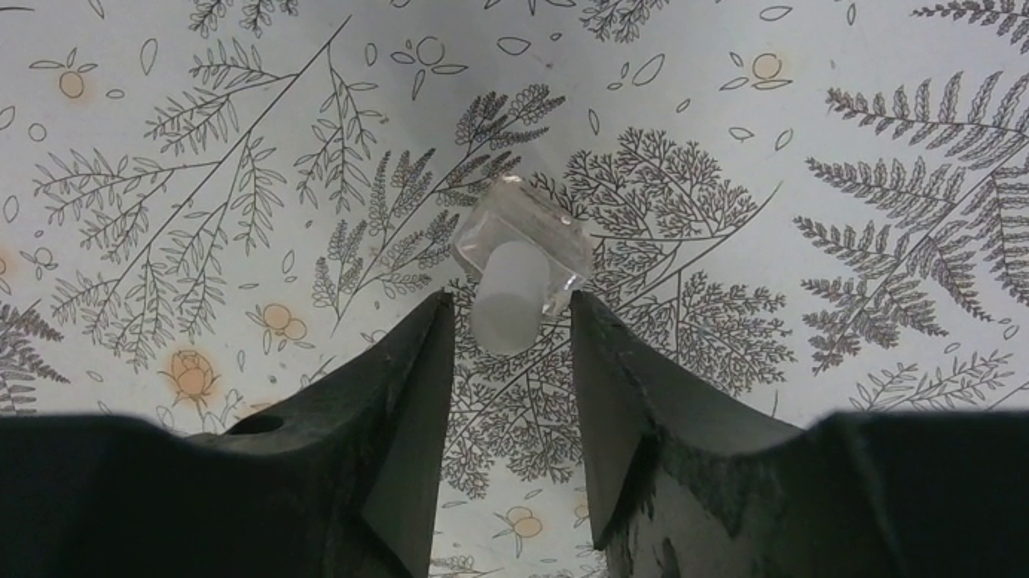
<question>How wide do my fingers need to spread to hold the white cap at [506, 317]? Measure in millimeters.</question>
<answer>Looks like 15 millimeters.</answer>
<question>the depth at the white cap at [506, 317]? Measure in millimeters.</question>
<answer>Maybe 134 millimeters.</answer>
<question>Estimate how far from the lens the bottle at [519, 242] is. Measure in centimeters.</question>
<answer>It's roughly 16.1 centimeters from the lens.</answer>
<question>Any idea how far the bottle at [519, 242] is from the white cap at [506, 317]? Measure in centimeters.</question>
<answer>They're about 3.1 centimeters apart.</answer>
